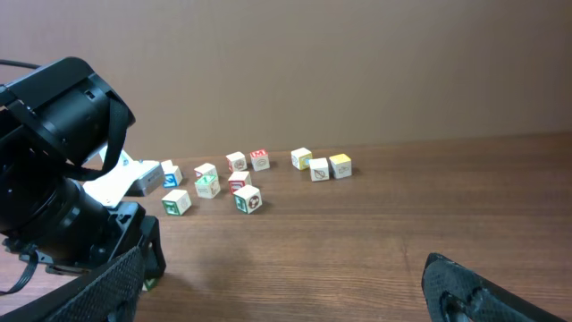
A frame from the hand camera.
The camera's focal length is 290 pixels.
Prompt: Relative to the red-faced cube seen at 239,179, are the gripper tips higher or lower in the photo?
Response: Lower

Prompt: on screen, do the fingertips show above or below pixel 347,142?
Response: Below

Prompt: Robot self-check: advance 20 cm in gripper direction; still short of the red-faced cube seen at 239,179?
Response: Yes

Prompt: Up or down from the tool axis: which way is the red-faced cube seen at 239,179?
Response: Down

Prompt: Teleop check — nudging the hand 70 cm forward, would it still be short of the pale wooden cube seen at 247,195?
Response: No

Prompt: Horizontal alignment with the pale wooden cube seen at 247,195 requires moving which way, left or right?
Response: Left

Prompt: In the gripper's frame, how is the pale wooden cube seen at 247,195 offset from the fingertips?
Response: Left: 5.7 cm, down: 16.1 cm, forward: 30.8 cm

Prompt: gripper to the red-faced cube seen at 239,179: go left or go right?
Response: Left

